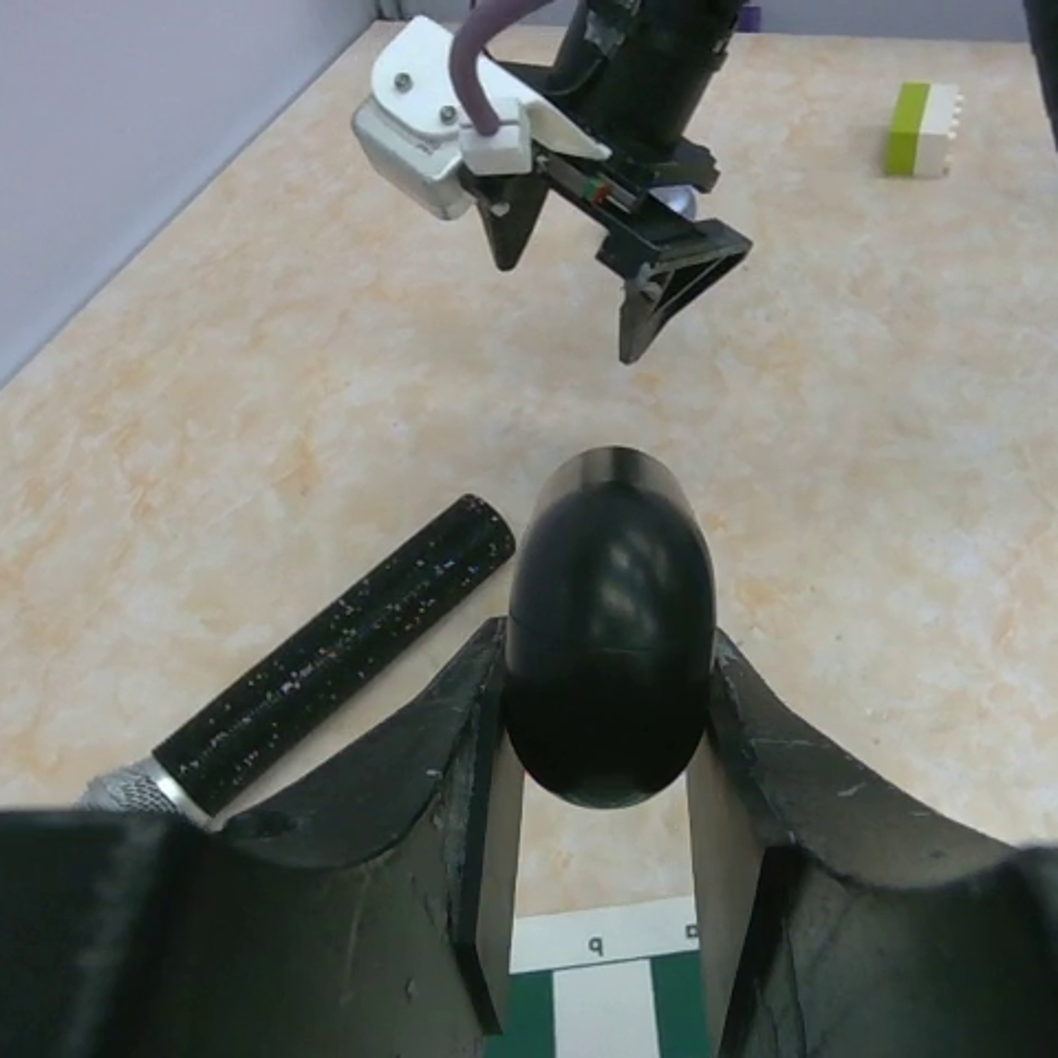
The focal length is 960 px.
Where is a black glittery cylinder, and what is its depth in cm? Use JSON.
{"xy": [252, 726], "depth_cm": 40.6}
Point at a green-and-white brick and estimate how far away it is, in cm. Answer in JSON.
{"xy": [926, 115], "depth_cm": 63.3}
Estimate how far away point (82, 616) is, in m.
0.50
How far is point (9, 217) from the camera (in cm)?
65.6
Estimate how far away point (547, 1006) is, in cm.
35.4
